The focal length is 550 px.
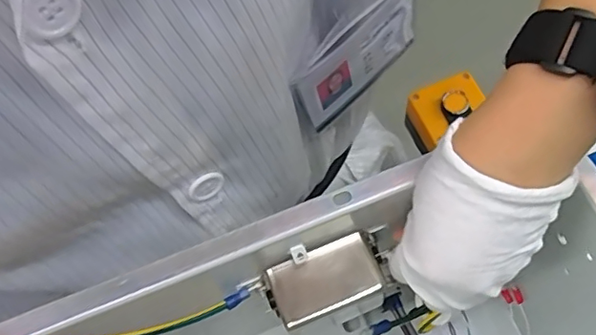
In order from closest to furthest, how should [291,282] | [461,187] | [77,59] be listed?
[77,59]
[461,187]
[291,282]

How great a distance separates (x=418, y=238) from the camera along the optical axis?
25.7 centimetres

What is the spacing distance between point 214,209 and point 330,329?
0.211 metres

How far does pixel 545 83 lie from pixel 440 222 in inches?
3.02

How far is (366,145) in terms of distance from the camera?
524 mm

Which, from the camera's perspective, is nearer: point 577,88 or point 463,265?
point 577,88

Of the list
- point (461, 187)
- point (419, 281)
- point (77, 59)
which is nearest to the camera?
point (77, 59)

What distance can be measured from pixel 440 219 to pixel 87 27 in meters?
0.163

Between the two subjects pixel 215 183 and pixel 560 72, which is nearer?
pixel 560 72

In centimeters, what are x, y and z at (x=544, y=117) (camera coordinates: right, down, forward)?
(10.6, -2.1, 22.3)

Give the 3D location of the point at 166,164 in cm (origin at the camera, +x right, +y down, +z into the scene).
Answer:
(-6.0, -0.1, 26.6)

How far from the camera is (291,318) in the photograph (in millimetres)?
308

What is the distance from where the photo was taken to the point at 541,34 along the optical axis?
226mm

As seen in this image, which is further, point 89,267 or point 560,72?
point 89,267

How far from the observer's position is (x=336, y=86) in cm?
33.1

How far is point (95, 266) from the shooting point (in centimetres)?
30.3

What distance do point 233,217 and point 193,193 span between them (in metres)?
0.040

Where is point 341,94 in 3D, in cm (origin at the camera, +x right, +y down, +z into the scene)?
(2.8, -4.6, 34.4)

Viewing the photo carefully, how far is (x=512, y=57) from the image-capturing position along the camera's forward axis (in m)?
0.239

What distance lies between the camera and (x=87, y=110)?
0.735 feet

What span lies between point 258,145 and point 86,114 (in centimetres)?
9.5

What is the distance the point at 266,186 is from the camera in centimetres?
33.0

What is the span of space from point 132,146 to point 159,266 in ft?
0.234
